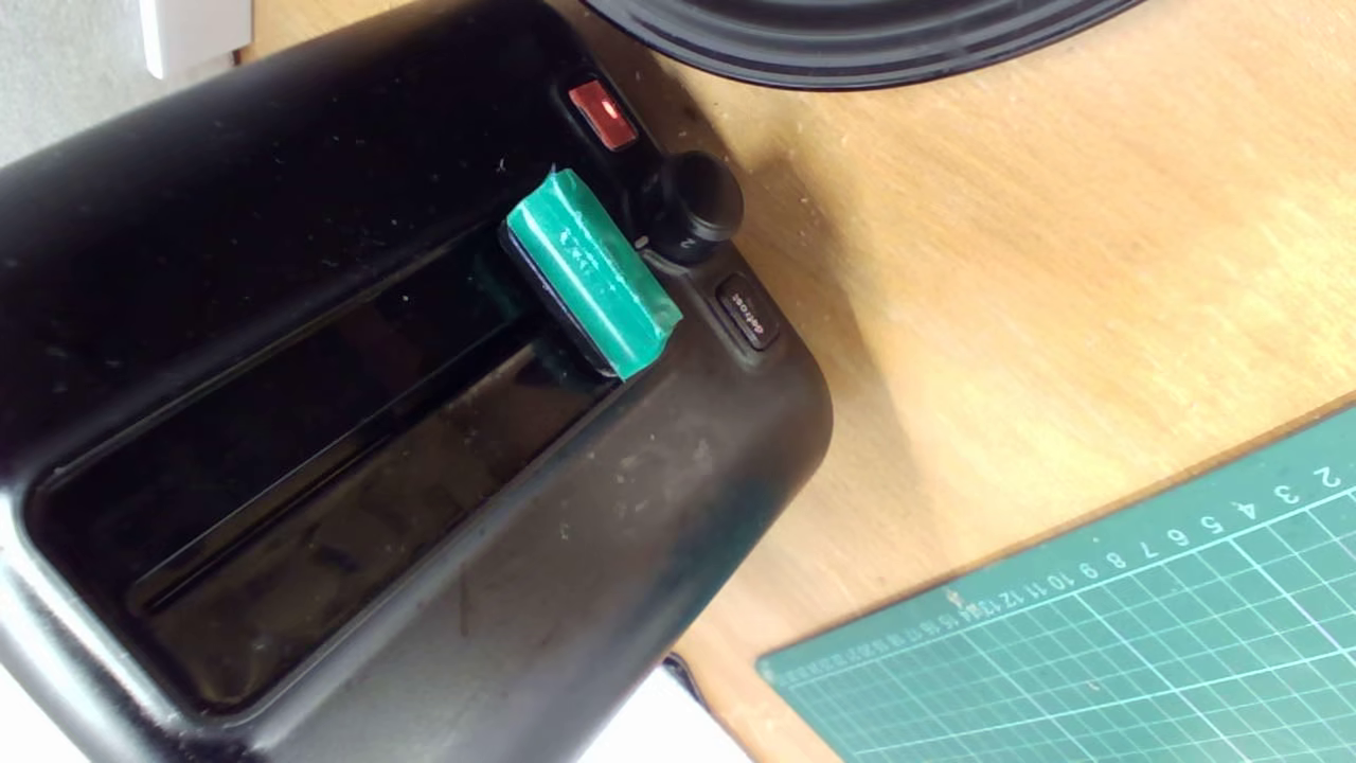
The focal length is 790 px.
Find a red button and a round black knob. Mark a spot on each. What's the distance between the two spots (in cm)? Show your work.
Red button: at (590, 96), depth ≈ 21.3 cm
Round black knob: at (699, 215), depth ≈ 19.9 cm
Offset in the image plane ≈ 4.5 cm
Depth offset = 21.3 - 19.9 = 1.4 cm
Total distance = √(offset in the image plane² + depth offset²) = √(4.5² + 1.4²) = 4.7 cm
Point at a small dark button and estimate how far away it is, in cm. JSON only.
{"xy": [742, 298], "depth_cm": 22.2}
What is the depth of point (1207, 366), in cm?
18.0
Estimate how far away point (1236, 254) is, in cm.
16.5
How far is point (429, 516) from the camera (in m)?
0.17
